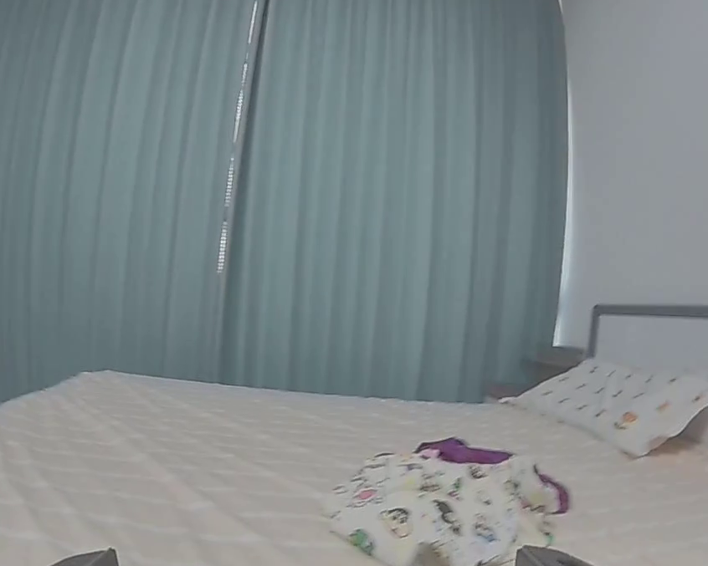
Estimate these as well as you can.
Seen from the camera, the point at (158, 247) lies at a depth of 5.9 ft.
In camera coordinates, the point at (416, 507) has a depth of 1.7 ft.
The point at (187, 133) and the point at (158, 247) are 1.8 ft apart.
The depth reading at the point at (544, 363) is 6.2 ft.
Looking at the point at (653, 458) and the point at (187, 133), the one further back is the point at (187, 133).
